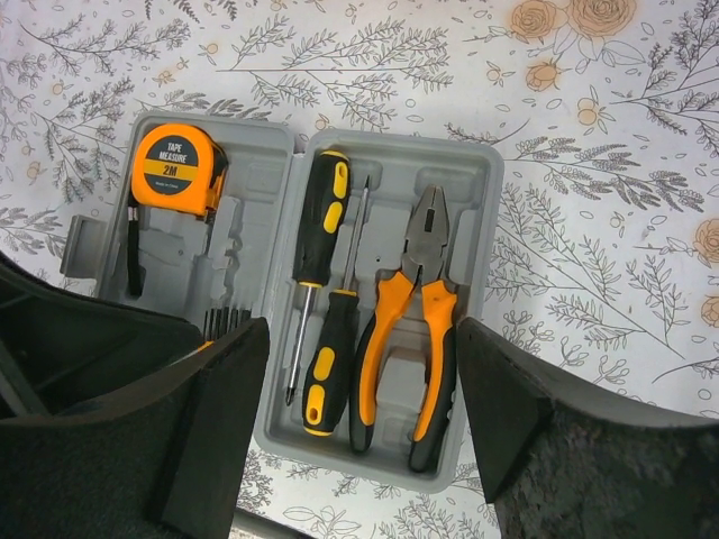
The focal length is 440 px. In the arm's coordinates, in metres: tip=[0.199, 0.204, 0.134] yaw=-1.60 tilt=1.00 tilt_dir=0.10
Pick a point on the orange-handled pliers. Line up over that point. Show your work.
Orange-handled pliers: pixel (428, 229)
Where the gripper would land: (403, 328)
Error right in the picture ≈ 0.016 m
Error up in the picture ≈ 0.057 m
Picture right, in the arm's axes = (cos(yaw), sin(yaw)) = (cos(-1.60), sin(-1.60)) = (-0.029, -1.000)
Picture up, in the arm's axes = (-sin(yaw), cos(yaw)) = (1.000, -0.029)
Move = error right × picture right + error up × picture up = 0.016 × (-0.029, -1.000) + 0.057 × (1.000, -0.029) = (0.057, -0.018) m
Target = tip + move = (0.199, 0.204) + (0.057, -0.018) = (0.256, 0.186) m
Length of the move = √(0.057² + (-0.018)²) = 0.060 m
Lined up to begin with (within 0.02 m)? 0.060 ≥ 0.02, so no
